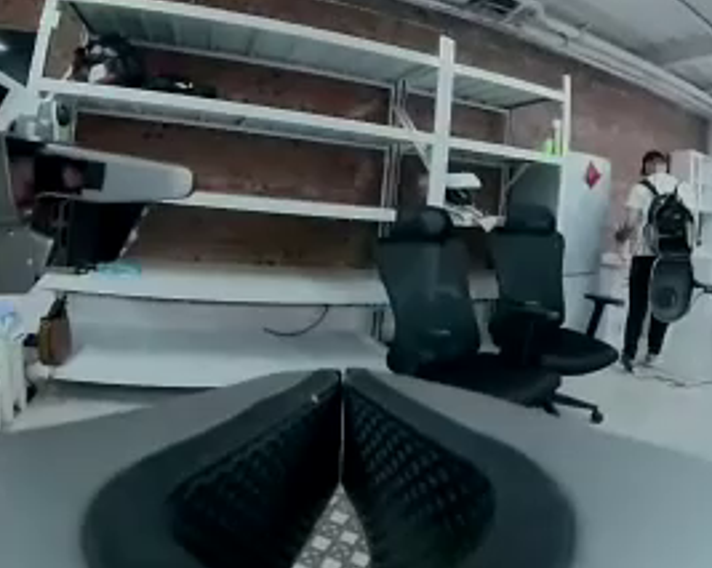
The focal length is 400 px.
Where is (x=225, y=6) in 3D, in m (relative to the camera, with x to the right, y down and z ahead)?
(-0.826, -1.665, 2.018)

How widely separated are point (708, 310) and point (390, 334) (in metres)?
3.90

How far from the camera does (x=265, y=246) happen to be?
2478 mm

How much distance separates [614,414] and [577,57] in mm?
2848

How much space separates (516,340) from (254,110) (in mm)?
1594

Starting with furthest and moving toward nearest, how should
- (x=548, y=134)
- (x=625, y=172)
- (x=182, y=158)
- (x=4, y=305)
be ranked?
(x=625, y=172) > (x=548, y=134) > (x=182, y=158) > (x=4, y=305)

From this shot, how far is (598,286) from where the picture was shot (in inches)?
111.43

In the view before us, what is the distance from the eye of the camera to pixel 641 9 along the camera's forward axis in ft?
8.17

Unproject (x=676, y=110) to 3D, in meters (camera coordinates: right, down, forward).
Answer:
(3.907, -1.861, 3.796)

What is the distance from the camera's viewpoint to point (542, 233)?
7.352 ft

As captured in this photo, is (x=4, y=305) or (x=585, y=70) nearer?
(x=4, y=305)

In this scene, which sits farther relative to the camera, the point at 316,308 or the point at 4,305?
the point at 316,308

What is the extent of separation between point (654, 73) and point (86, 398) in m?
5.09

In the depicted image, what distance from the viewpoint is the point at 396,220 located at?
73.74 inches

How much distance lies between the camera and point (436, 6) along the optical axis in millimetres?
2369

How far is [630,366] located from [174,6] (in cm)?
365.8

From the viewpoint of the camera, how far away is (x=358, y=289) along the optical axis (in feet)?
7.18

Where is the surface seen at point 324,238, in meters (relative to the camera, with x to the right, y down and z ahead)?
(-0.207, -0.286, 2.592)

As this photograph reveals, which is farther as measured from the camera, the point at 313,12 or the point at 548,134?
the point at 548,134

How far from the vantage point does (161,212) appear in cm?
221.9

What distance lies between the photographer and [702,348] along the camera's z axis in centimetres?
307.7

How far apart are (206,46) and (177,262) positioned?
4.147 feet

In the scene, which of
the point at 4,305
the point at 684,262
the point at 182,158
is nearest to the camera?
the point at 4,305
